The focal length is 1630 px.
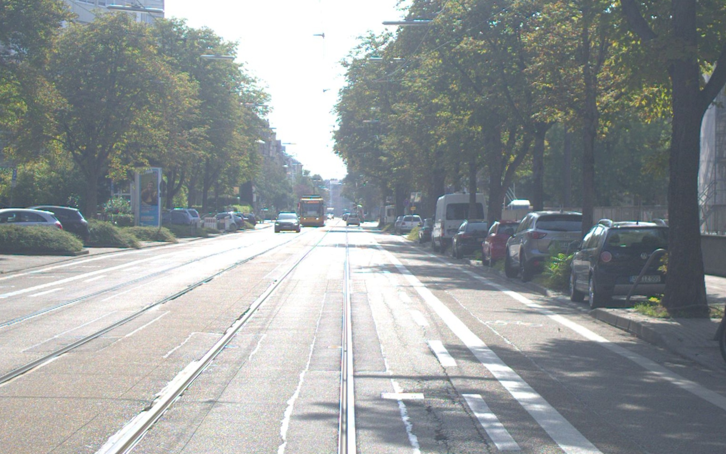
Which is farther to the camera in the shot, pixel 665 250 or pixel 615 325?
pixel 665 250

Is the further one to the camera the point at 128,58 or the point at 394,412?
the point at 128,58

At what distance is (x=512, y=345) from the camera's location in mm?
19646

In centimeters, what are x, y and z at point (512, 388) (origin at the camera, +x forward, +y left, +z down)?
(1478, -135, 145)

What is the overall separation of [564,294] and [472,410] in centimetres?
1986

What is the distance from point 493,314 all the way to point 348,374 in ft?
34.7

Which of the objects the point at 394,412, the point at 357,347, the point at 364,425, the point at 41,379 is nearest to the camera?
the point at 364,425

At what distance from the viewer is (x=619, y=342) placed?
21368 millimetres

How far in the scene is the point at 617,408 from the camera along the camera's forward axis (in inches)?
534

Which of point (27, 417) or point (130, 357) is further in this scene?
point (130, 357)

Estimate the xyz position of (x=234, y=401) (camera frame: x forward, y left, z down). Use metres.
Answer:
(13.37, 1.05, 1.42)

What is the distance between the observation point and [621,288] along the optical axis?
27709 millimetres

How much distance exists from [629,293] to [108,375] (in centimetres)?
1418

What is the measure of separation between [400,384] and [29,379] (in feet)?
11.1

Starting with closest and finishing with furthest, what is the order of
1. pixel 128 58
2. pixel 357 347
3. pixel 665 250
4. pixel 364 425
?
pixel 364 425 → pixel 357 347 → pixel 665 250 → pixel 128 58

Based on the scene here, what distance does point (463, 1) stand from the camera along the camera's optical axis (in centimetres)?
4346

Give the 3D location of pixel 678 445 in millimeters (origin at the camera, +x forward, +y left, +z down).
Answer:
(11453, -2205, 1517)

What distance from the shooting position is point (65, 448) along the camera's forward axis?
1051cm

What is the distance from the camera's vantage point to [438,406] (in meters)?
13.2

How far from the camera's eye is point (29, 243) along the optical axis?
51272 millimetres

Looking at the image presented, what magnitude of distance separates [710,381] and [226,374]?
4895mm

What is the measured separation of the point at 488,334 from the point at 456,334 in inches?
19.9

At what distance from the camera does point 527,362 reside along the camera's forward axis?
17595mm
